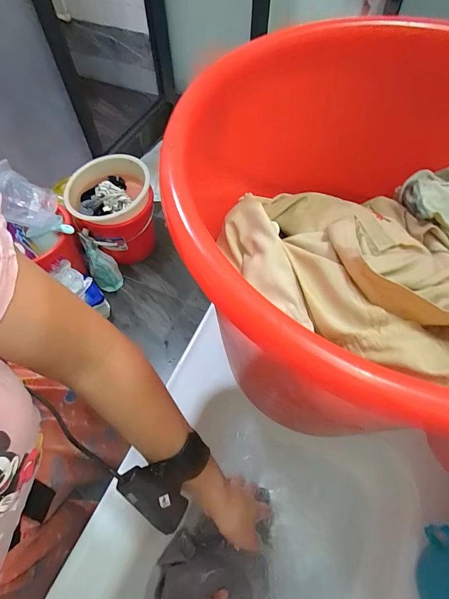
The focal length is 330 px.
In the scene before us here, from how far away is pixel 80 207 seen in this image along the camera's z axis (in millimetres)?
1386

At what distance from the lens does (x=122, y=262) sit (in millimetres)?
1636

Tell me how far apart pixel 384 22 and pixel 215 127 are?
184 millimetres

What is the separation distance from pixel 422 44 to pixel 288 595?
638mm

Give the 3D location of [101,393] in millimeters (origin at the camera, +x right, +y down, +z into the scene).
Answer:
(-117, 88, 313)

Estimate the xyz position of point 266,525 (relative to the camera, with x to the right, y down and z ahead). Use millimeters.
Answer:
(57, 306, 452)

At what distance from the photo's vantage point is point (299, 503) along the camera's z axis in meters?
0.494

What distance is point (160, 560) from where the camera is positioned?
1.439ft

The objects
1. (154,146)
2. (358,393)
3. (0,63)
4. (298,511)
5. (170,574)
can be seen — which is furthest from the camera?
(154,146)

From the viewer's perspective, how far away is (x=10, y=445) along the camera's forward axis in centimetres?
21.1

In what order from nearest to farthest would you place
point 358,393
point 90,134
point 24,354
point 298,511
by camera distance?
point 358,393 < point 24,354 < point 298,511 < point 90,134

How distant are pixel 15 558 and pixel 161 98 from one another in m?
2.388

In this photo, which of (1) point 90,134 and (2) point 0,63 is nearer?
(2) point 0,63

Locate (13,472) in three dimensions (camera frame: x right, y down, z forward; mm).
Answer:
(-140, 114, 219)

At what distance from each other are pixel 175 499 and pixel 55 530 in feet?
0.842

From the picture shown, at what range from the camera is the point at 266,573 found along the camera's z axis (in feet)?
1.435

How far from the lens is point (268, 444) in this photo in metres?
0.515

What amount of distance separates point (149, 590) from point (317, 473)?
10.67 inches

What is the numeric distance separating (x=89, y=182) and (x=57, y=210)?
254 mm

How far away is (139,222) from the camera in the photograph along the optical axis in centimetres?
139.9

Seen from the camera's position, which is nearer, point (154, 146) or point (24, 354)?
point (24, 354)

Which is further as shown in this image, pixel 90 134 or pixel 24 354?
pixel 90 134

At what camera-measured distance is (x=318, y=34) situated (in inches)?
11.45
